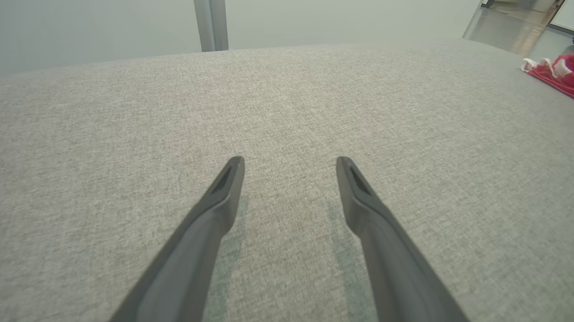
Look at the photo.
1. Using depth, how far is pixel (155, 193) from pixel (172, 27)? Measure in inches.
21.0in
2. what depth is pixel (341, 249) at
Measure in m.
0.105m
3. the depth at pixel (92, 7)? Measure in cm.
41.3cm
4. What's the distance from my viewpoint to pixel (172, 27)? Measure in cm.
49.7cm
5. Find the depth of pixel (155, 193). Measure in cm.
11.4cm
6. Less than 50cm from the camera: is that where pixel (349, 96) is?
yep
